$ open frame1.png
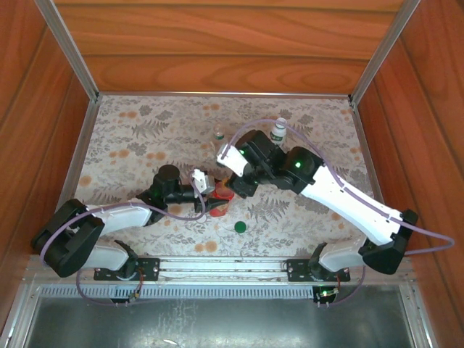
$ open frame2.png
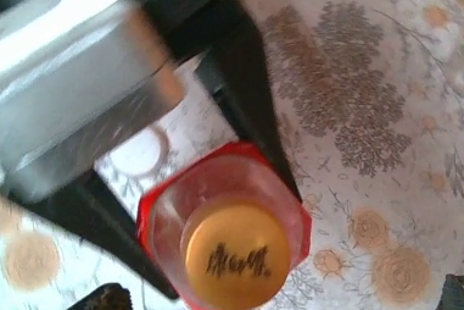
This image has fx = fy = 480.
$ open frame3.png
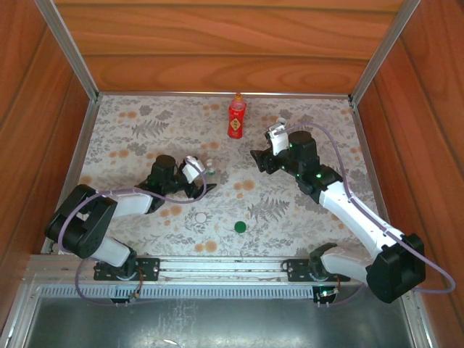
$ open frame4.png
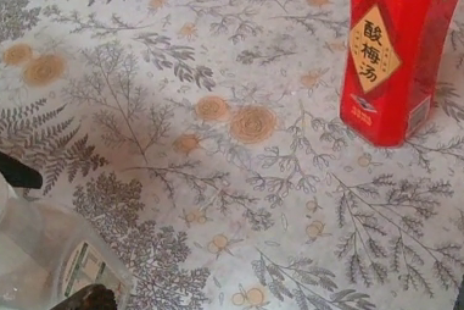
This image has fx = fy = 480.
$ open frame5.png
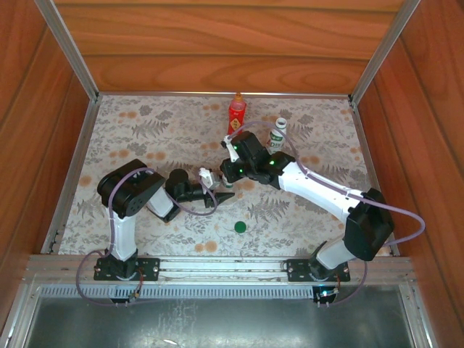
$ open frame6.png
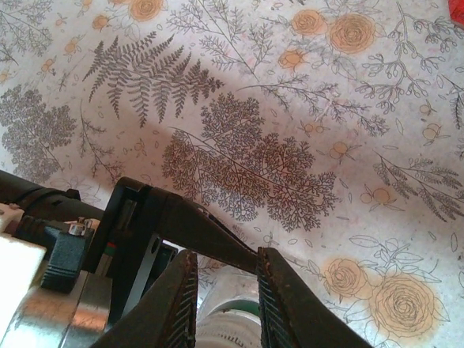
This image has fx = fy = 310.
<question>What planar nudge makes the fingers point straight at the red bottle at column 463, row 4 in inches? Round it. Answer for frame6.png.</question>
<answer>That's 7 inches to the right and 3 inches up.</answer>
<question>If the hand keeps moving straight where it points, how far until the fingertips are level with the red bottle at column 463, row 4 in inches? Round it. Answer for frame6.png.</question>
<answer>About 7 inches.</answer>
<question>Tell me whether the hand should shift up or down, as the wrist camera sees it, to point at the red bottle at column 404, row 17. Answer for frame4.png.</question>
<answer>The gripper should go up.</answer>
